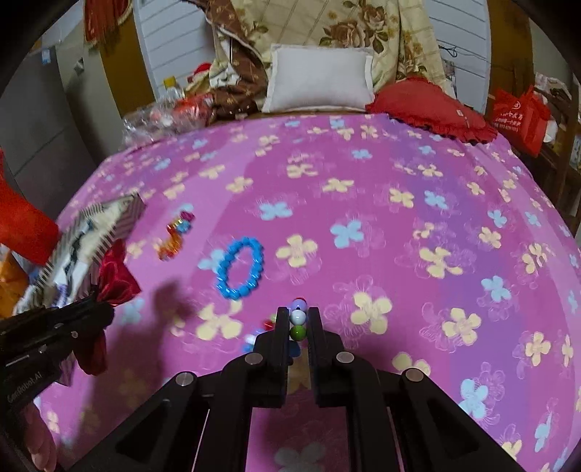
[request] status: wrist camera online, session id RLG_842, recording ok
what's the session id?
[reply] the session id is RLG_842.
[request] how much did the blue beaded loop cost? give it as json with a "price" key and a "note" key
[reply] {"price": null, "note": "can't tell the price from a photo"}
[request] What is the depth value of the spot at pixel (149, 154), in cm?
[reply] 56
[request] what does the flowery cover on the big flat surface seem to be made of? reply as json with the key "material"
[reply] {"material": "fabric"}
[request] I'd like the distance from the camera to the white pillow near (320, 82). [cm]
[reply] 62
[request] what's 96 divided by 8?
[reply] it's 12
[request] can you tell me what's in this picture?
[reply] a black gripper reaches over a purple flower-print cover with a blue beaded loop and other small colourful items on it, and there are cushions at the far end.
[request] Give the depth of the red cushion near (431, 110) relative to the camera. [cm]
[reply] 43
